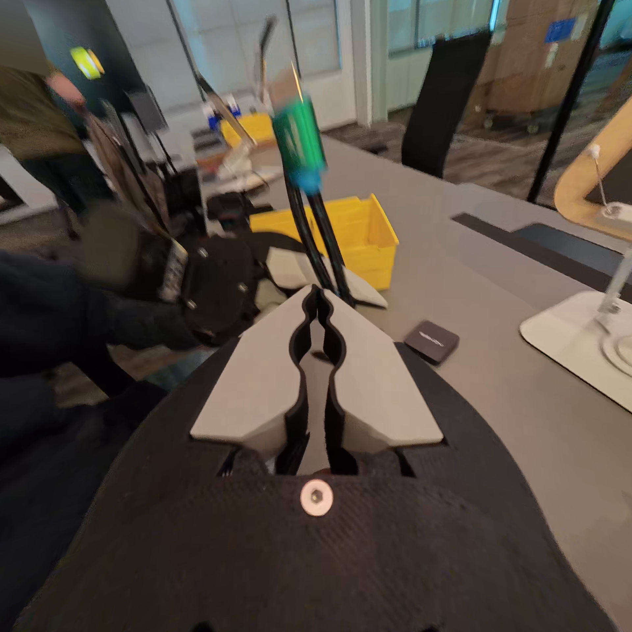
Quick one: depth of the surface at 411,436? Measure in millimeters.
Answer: 65 millimeters
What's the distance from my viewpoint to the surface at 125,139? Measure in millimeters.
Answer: 1344 millimeters
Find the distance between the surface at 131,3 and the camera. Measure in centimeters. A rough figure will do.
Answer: 320 centimeters
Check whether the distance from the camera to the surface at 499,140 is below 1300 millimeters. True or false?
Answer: false
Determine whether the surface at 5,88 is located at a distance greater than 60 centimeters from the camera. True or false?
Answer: true
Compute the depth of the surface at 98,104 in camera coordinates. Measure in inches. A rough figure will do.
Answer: 101 inches
